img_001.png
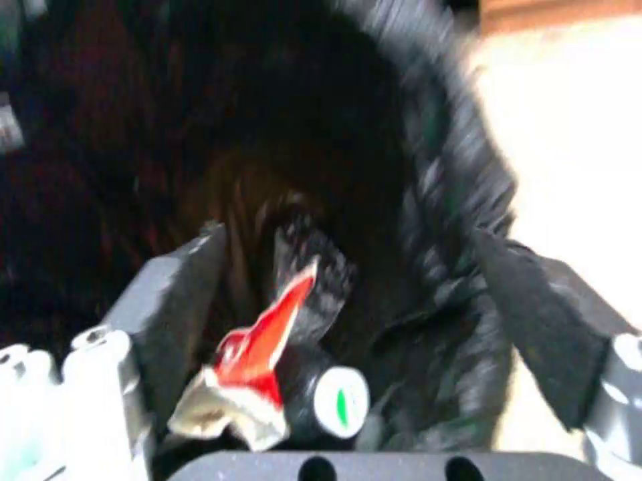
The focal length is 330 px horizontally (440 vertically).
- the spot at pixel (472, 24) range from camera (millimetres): 1159
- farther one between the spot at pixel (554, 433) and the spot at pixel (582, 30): spot at pixel (582, 30)
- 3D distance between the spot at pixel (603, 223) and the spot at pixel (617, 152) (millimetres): 145
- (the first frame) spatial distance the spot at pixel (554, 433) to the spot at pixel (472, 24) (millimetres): 1152
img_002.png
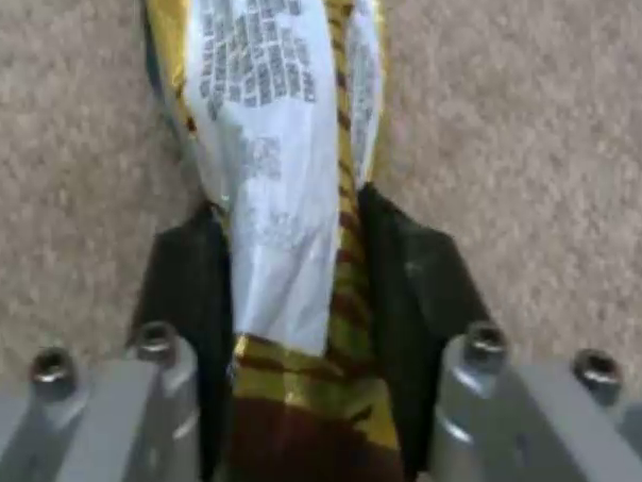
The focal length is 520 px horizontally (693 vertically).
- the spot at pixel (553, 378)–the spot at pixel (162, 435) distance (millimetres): 55
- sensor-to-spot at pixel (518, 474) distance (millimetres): 77
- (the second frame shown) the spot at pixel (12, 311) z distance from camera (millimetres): 105
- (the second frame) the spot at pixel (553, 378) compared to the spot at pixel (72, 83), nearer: spot at pixel (553, 378)
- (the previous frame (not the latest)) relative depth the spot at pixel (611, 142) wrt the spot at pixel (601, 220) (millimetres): 91
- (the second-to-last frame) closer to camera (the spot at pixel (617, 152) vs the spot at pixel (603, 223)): spot at pixel (603, 223)
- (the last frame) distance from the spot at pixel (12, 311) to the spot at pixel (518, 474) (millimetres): 99
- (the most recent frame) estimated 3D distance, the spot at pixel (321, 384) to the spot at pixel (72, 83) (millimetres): 85
